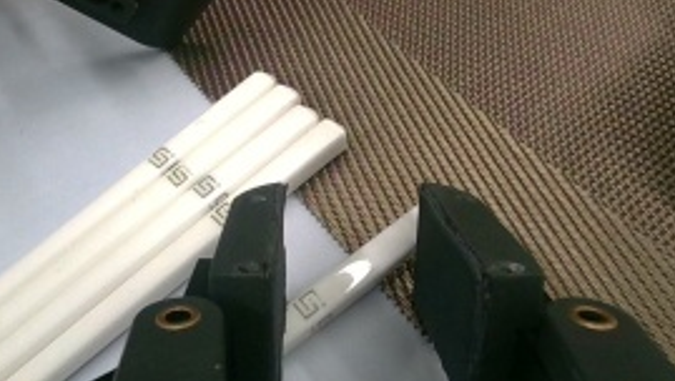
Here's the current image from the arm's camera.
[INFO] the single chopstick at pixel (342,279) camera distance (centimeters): 10.9
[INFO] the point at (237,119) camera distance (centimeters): 12.6
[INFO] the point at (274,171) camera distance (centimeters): 11.9
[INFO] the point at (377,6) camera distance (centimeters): 15.7
